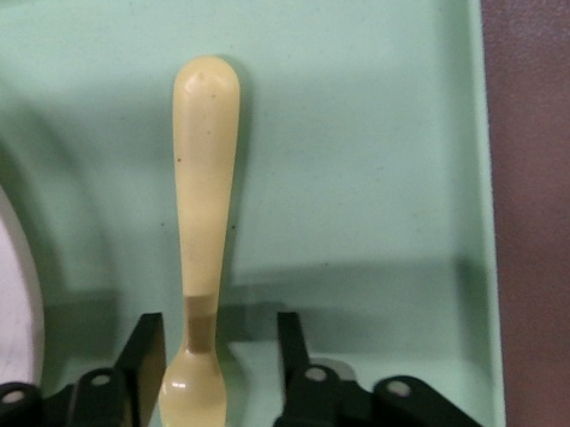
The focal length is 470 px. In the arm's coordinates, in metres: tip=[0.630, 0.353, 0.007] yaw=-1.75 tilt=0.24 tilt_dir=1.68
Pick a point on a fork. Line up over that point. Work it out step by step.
Fork: at (202, 239)
Where the gripper would land: (220, 338)
Error right in the picture: about -0.002 m
Error up in the picture: about 0.039 m
Picture right, in the arm's axes = (cos(yaw), sin(yaw)) = (cos(-1.75), sin(-1.75)) = (-0.178, -0.984)
Picture up, in the arm's axes = (-sin(yaw), cos(yaw)) = (0.984, -0.178)
Move = error right * picture right + error up * picture up = -0.002 * (-0.178, -0.984) + 0.039 * (0.984, -0.178) = (0.039, -0.005) m
Target = tip + move = (0.630, 0.353) + (0.039, -0.005) = (0.669, 0.348) m
Length of the move = sqrt(0.039^2 + (-0.005)^2) = 0.039 m
Lined up to begin with (within 0.02 m)? 0.039 >= 0.02, so no
